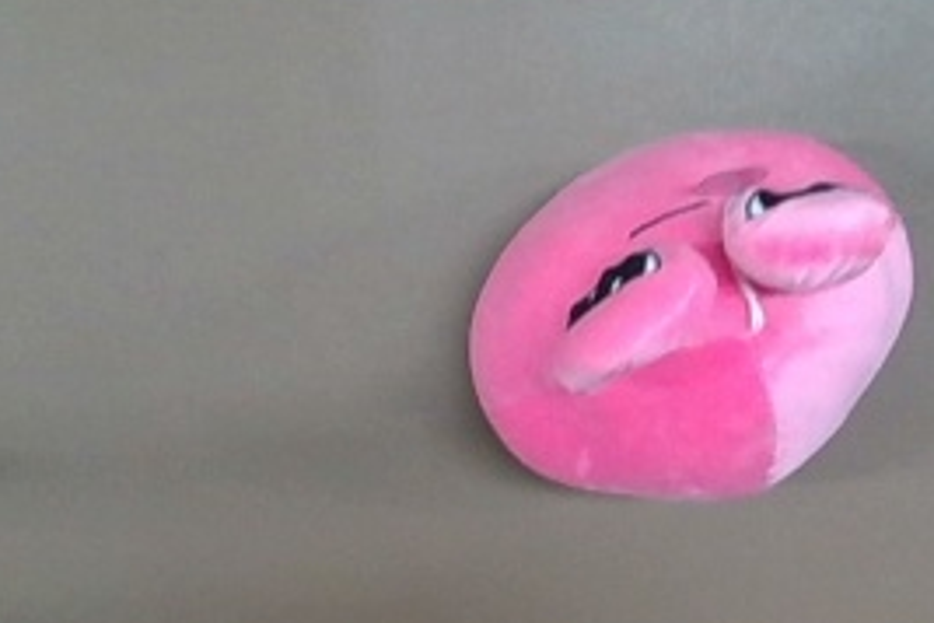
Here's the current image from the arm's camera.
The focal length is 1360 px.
Measure the width of the pink toy at (683, 327) from the image. Give it in m.
=> 0.177
The pink toy at (683, 327) is how far from the camera, in m?
=> 0.487
